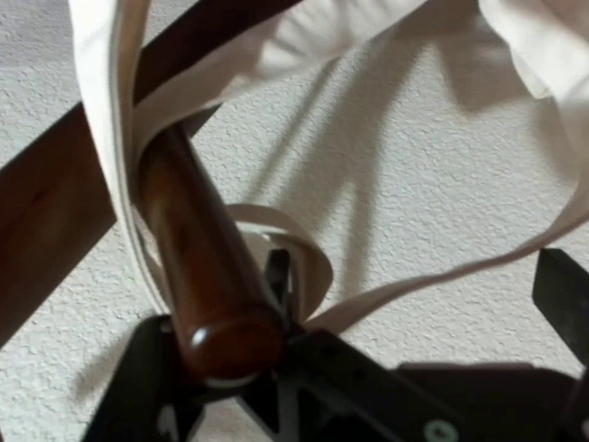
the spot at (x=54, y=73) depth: 20.8 in.
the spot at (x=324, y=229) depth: 16.7 in.
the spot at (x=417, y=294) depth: 15.3 in.
